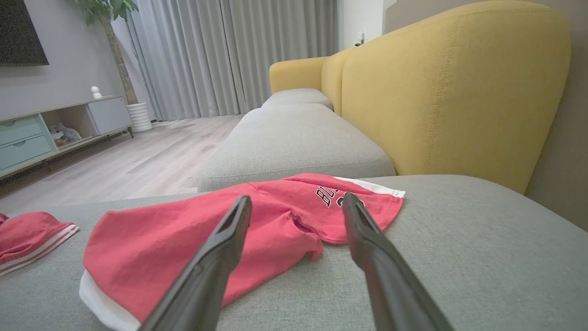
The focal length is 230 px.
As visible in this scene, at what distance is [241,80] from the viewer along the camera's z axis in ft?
11.066

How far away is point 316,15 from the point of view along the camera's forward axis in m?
3.011

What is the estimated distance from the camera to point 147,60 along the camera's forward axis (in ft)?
10.622

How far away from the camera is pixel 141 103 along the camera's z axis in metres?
2.838

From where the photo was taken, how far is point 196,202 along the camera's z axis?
261mm

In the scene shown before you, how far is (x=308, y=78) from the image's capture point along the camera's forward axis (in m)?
2.569

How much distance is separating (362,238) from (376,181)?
1.196 ft

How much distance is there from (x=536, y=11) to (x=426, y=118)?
0.281 metres

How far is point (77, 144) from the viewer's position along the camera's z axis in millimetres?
2002

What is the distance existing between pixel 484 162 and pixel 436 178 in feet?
0.674

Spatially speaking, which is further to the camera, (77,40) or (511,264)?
(77,40)

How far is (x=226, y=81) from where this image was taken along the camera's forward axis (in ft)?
11.083

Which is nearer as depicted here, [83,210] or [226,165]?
[83,210]

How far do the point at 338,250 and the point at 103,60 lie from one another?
12.454 ft

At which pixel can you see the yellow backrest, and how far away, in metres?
(450, 92), 0.467 metres

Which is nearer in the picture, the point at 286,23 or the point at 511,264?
the point at 511,264

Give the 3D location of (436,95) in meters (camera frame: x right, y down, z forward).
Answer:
(0.308, -0.193, 0.486)

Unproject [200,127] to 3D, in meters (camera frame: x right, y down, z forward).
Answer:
(-1.183, -0.716, 2.856)
